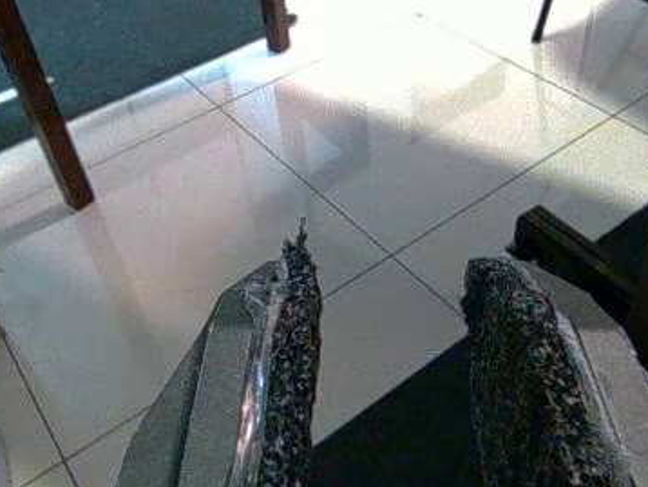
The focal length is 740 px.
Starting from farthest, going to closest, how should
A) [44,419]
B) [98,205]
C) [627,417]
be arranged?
1. [98,205]
2. [44,419]
3. [627,417]

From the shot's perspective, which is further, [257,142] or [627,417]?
[257,142]

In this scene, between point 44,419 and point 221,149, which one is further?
point 221,149

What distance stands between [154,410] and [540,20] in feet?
4.773

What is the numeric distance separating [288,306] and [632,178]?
1159 millimetres

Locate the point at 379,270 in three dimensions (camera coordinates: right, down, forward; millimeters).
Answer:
(83, 40, 1072)

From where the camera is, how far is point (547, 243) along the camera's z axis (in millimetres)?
913

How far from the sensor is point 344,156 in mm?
1249

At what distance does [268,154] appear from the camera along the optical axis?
1274 mm

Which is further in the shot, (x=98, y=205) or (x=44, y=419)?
(x=98, y=205)

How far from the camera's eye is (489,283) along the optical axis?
0.098 metres

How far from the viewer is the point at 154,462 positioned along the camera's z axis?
0.074 metres

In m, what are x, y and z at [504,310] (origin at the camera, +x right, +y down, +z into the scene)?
(0.022, 0.008, 0.090)

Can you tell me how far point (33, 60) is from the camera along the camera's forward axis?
1056mm

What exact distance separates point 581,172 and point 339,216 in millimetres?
393

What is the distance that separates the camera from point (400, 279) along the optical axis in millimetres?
1058

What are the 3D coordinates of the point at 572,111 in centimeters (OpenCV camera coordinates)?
(43.8, -23.0, 126.1)

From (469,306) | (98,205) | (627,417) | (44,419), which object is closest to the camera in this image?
(627,417)

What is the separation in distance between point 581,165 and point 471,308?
44.94 inches

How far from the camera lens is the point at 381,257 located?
1.088 metres

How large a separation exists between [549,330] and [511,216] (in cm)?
106.4

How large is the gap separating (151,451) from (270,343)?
1.7cm

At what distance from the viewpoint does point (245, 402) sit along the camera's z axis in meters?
0.076
